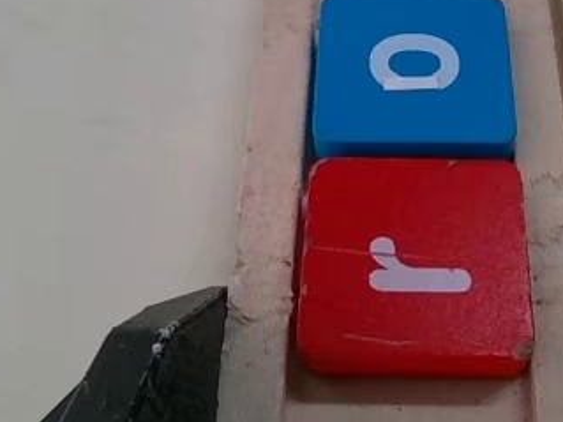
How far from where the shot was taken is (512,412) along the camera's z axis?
0.087m

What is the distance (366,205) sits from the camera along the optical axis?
9.8cm

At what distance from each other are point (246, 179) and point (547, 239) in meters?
0.046

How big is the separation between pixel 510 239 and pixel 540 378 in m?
0.019

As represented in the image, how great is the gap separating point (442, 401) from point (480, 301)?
1.4 cm

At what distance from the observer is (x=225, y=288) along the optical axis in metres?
0.099

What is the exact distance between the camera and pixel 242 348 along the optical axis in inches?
3.71

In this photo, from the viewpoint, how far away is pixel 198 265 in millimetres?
114

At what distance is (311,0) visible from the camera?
0.124 meters

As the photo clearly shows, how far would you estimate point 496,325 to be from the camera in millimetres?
87

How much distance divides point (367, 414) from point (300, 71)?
57mm

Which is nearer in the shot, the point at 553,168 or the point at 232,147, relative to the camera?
the point at 553,168

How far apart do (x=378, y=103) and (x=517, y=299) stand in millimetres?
37

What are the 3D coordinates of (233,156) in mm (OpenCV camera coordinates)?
(-8, -9, 123)

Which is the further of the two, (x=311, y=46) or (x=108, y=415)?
(x=311, y=46)

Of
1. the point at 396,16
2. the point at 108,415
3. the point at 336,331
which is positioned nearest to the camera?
the point at 108,415

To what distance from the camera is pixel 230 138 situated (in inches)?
4.91

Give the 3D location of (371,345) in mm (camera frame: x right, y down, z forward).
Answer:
(12, 17, 88)

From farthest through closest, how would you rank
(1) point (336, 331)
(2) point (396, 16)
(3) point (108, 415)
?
1. (2) point (396, 16)
2. (1) point (336, 331)
3. (3) point (108, 415)

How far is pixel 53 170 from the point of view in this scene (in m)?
0.123

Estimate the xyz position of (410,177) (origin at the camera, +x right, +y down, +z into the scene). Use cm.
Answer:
(1.9, -0.5, 10.0)
